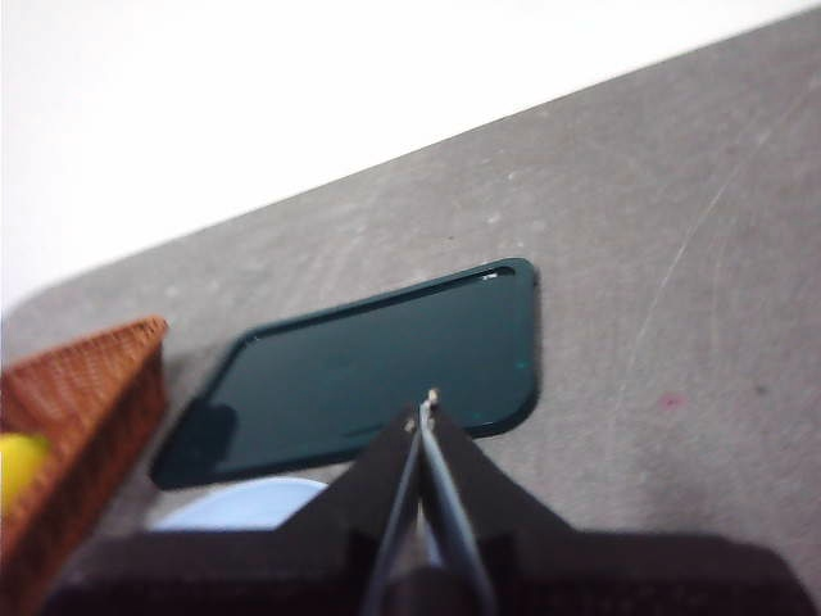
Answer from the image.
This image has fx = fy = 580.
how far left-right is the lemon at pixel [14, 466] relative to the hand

10.2 in left, roughly.

